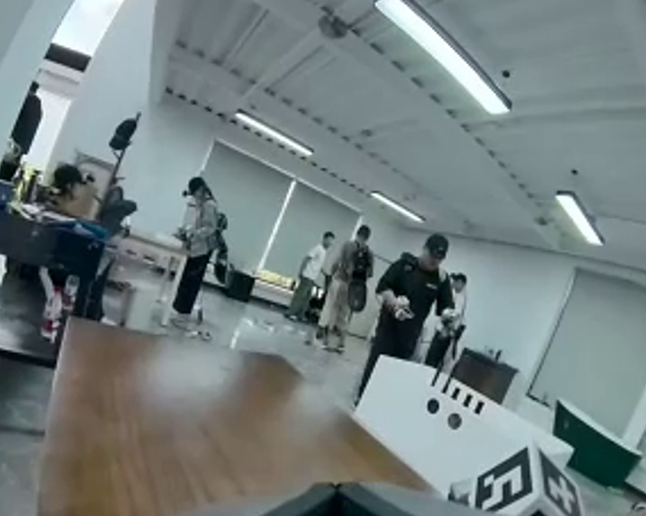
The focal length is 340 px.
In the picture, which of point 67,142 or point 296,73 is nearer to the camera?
point 296,73

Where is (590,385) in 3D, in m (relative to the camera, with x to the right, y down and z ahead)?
(3.372, 1.498, 3.469)

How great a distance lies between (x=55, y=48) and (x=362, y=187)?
5342 millimetres

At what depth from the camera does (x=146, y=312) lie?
8.906 feet

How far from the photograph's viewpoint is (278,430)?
0.566 m

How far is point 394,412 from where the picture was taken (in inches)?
93.40

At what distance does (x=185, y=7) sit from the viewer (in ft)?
9.378

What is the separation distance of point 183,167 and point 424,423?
5.024 meters

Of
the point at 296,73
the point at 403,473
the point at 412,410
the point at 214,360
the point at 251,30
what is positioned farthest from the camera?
the point at 296,73

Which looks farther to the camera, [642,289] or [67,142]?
[67,142]

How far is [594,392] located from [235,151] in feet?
19.821

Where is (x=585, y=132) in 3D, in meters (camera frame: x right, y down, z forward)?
(2.162, -1.110, 2.433)

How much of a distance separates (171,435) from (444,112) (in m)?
3.404

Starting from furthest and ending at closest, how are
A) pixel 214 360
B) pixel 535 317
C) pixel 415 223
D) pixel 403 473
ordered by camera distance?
1. pixel 415 223
2. pixel 535 317
3. pixel 214 360
4. pixel 403 473

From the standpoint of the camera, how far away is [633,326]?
3.329m

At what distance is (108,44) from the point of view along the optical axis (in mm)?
4534

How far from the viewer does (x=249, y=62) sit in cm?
360.9

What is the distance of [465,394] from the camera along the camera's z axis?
6.723 feet

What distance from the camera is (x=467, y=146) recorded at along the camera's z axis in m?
3.308

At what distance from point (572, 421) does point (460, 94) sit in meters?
3.732

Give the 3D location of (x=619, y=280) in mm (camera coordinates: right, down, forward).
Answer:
(3821, 173, 3628)

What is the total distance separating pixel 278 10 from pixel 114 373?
2693mm

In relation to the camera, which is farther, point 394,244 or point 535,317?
point 394,244
